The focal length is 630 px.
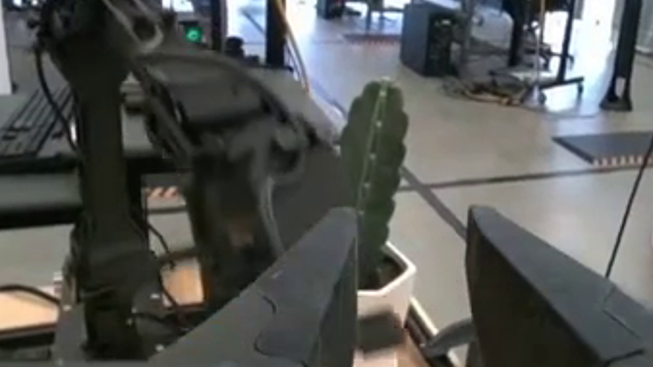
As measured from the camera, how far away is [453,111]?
15.098 ft

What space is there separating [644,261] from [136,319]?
2.57m

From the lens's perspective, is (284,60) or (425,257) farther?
(425,257)

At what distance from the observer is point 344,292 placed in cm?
8.2

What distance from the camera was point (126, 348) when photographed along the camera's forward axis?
763 mm

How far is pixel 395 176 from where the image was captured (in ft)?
2.25

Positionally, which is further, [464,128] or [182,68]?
[464,128]

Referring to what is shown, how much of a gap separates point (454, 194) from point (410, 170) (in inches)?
14.42

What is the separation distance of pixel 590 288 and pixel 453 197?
3269 millimetres

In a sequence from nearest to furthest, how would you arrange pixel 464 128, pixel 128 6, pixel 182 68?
pixel 182 68
pixel 128 6
pixel 464 128

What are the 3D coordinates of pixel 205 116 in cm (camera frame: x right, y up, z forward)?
(-7.5, 4.2, 39.2)

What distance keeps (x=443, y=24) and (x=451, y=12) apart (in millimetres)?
131

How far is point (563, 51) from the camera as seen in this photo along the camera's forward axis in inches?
200.19

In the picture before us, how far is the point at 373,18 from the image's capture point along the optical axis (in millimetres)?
5695

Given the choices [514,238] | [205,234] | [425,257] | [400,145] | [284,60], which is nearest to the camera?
[514,238]

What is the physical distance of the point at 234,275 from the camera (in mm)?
384

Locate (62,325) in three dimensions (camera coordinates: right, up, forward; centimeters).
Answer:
(-31.7, -16.9, 79.0)

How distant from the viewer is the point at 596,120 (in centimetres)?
452.1

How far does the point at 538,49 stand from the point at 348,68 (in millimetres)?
1634

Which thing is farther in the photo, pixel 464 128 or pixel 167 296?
pixel 464 128

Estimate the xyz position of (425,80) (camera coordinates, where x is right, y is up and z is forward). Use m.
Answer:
(0.863, 0.894, 5.308)

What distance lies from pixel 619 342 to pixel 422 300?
2434mm

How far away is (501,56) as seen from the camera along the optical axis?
5409 mm
